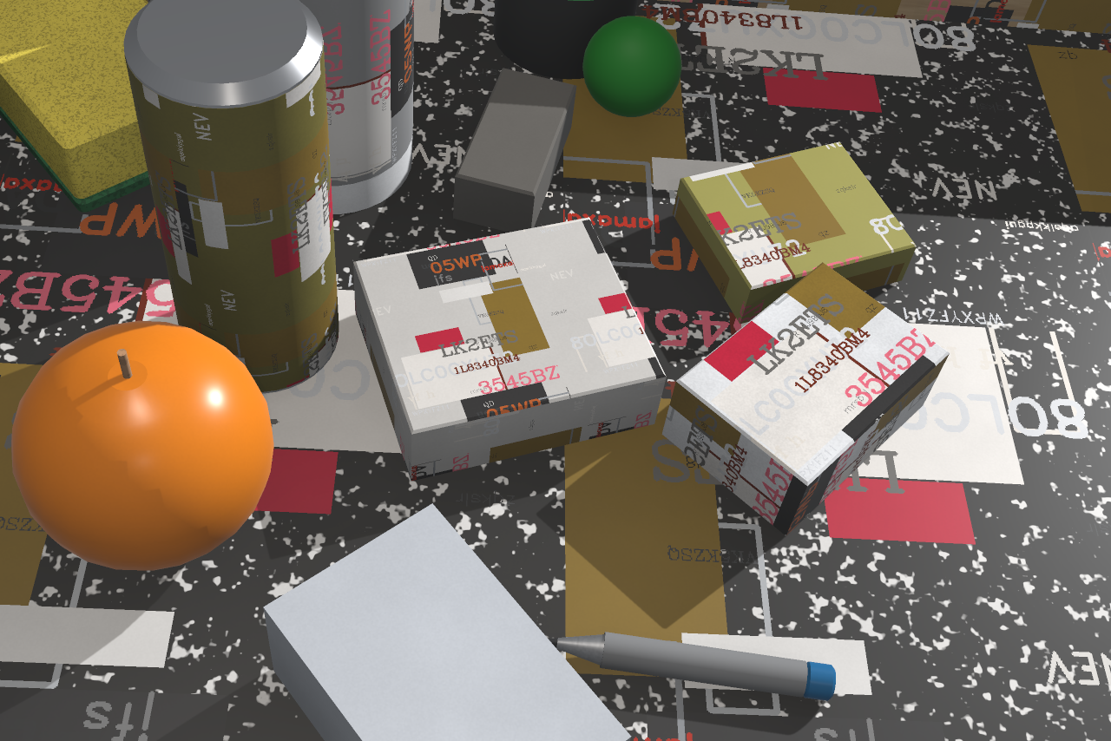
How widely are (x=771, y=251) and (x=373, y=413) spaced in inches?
6.08

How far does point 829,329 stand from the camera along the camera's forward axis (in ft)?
1.51

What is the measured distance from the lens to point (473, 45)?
581 millimetres

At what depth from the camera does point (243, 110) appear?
0.36 m

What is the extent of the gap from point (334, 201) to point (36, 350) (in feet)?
0.39

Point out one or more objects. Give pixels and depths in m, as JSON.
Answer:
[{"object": "block", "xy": [514, 152], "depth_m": 0.509}]

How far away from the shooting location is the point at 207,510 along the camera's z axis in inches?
15.02

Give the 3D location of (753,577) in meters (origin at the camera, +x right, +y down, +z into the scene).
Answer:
(0.063, 0.066, 0.434)

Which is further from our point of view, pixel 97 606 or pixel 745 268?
pixel 745 268

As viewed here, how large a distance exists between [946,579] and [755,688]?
80 millimetres

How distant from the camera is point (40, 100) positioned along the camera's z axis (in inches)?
19.21

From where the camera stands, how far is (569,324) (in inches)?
17.90

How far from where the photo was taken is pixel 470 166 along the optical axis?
502 millimetres

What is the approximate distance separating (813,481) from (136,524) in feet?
0.66

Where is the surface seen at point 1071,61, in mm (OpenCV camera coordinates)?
(231, -139, 612)

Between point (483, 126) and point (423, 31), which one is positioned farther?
point (423, 31)

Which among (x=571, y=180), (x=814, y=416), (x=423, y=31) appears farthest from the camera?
(x=423, y=31)

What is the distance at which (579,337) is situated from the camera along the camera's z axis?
0.45m
